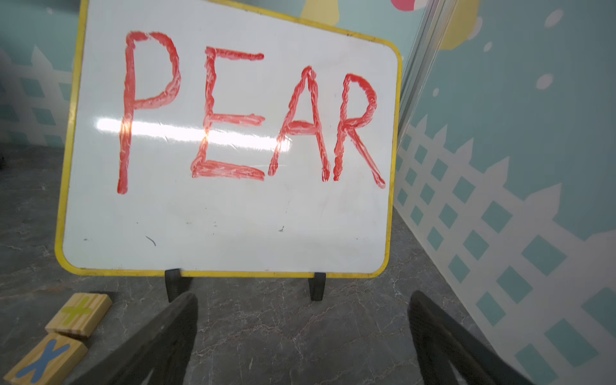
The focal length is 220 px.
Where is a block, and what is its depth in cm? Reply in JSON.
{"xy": [75, 321], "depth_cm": 18.8}
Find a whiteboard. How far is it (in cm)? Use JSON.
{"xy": [287, 223], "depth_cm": 25.1}
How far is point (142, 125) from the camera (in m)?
0.221
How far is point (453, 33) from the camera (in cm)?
38.2
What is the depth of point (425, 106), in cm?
44.5
